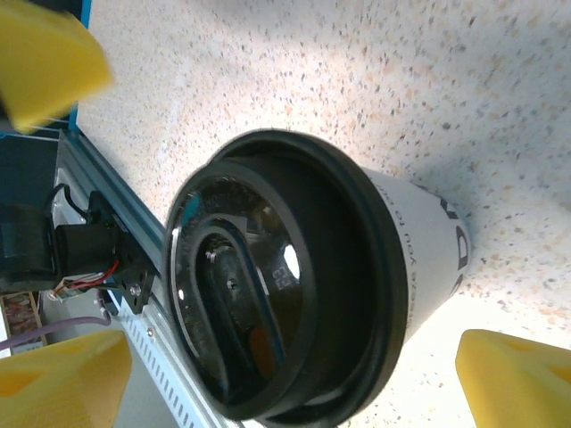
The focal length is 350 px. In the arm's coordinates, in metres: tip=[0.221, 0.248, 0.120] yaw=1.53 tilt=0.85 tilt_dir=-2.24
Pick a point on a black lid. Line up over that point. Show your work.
Black lid: pixel (278, 275)
Going straight down, the gripper lands at: (292, 347)
Offset right in the image ~ 0.002 m
Offset up in the image ~ 0.020 m
Image right, in the arm's axes = (cos(yaw), sin(yaw)) = (cos(1.53), sin(1.53)) = (0.041, 0.999)
Image up, in the arm's axes = (-sin(yaw), cos(yaw)) = (-0.999, 0.041)
Move = offset right * image right + offset up * image up = 0.002 * (0.041, 0.999) + 0.020 * (-0.999, 0.041) = (-0.020, 0.003) m
Goal = tip + move = (0.221, 0.248) + (-0.020, 0.003) = (0.201, 0.251) m
Length of the move = sqrt((-0.020)**2 + 0.003**2) = 0.02022 m
Lined up already (within 0.02 m)? 0.02022 >= 0.02, so no
